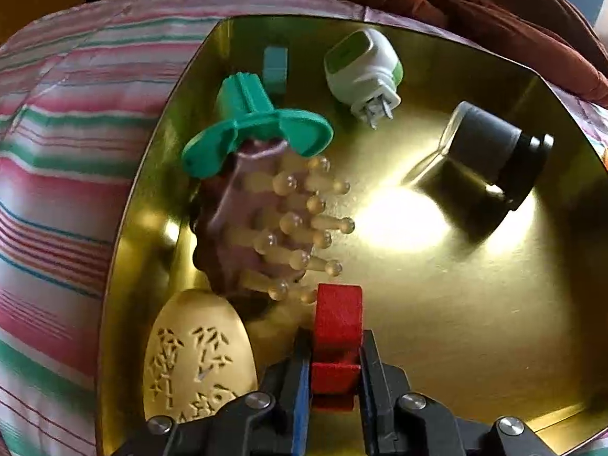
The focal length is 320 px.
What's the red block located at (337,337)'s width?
17 millimetres

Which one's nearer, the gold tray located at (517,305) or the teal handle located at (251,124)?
The teal handle

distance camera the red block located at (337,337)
107 millimetres

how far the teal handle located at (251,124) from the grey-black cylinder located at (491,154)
142 millimetres

